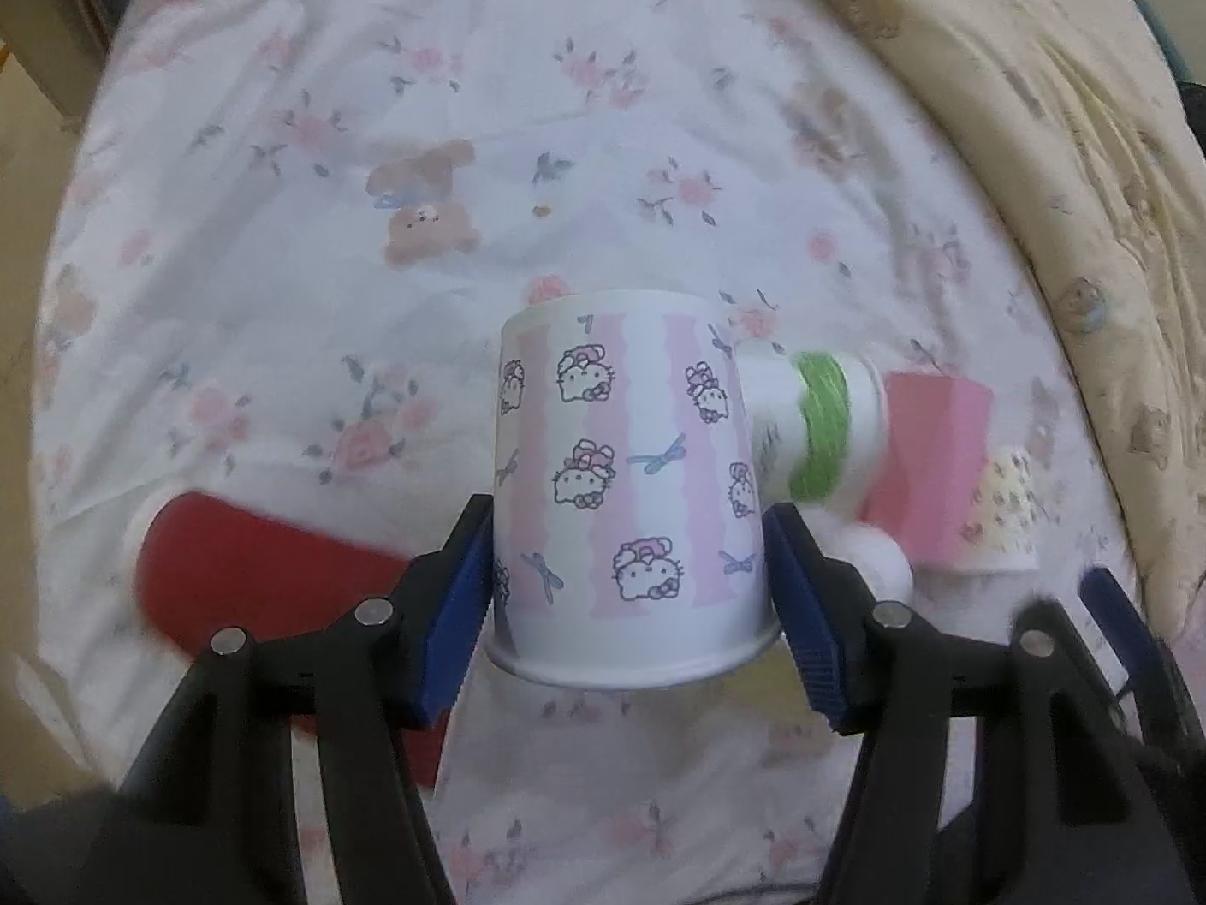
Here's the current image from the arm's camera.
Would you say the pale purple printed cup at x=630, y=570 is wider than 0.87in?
Yes.
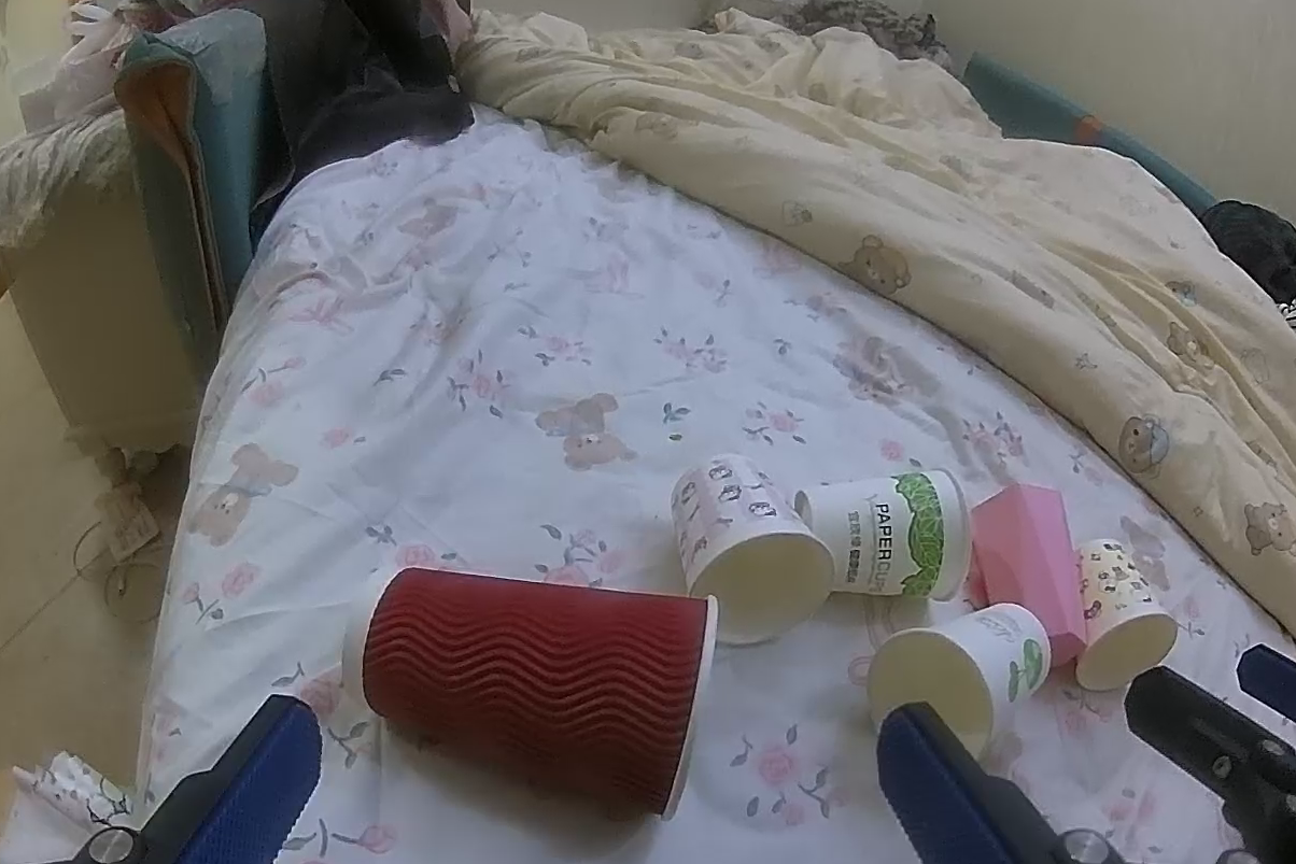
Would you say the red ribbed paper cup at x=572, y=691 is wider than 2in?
Yes.
